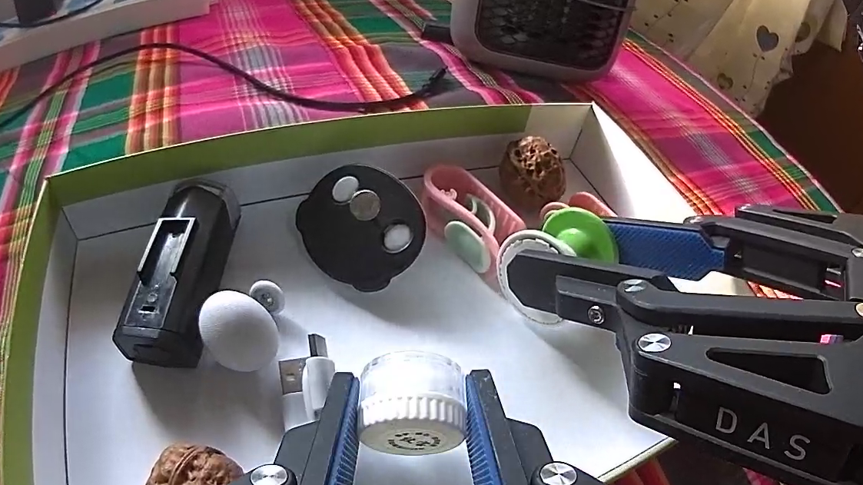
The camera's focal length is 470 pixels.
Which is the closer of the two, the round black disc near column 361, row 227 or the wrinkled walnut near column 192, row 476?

wrinkled walnut

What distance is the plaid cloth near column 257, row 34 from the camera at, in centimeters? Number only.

29.0

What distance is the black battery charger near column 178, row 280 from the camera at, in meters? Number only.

0.132

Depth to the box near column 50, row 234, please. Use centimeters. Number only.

13.3

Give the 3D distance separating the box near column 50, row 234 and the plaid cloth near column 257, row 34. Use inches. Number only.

8.6

